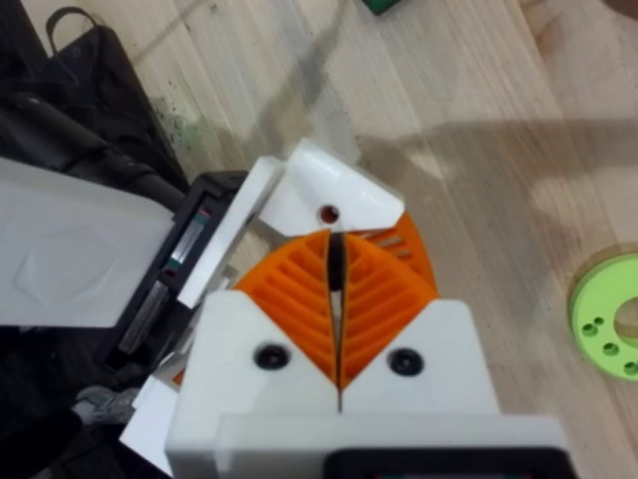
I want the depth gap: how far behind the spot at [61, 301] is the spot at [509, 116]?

~6.1 inches

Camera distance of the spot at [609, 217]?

~13.3 inches

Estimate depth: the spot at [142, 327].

~8.7 inches

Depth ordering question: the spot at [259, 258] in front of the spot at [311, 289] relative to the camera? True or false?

false

